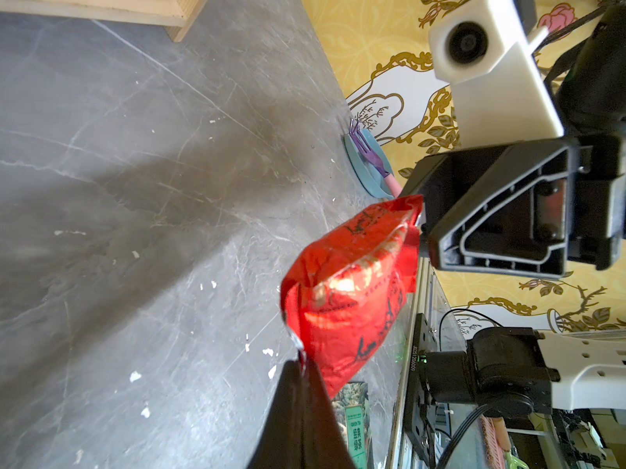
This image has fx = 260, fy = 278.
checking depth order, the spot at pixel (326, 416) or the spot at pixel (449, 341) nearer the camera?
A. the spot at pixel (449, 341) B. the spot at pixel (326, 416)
B
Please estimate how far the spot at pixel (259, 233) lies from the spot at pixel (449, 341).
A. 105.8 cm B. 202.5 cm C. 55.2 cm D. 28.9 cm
C
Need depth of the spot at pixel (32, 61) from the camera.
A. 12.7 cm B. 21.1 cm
A
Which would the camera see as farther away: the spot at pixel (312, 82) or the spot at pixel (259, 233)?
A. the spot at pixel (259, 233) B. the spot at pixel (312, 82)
B
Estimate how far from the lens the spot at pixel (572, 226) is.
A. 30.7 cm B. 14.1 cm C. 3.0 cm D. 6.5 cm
B
